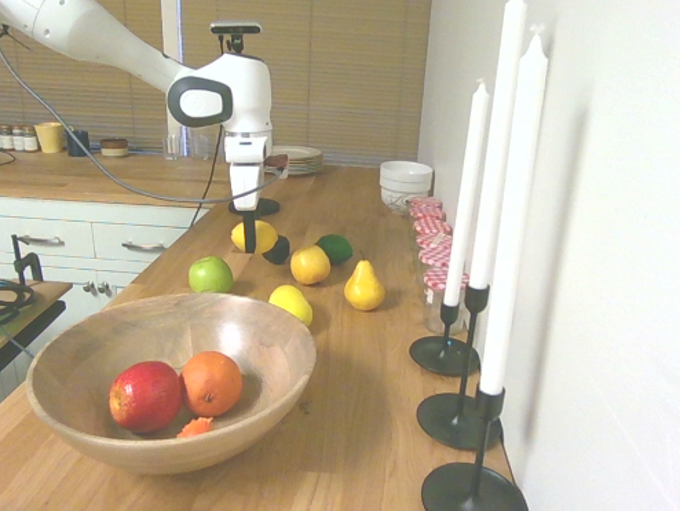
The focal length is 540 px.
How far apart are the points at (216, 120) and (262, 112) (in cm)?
7.9
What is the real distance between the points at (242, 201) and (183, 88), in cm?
20.6
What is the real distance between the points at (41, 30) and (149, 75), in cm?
19.0
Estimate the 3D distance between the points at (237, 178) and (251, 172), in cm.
2.5
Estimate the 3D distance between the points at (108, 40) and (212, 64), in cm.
17.6
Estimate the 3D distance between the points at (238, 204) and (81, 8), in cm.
38.3
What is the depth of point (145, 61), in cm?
96.4
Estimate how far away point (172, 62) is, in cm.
98.3
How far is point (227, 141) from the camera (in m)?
0.926
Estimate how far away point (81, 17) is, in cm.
82.9
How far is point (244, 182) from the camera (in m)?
0.896
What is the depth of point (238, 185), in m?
0.896
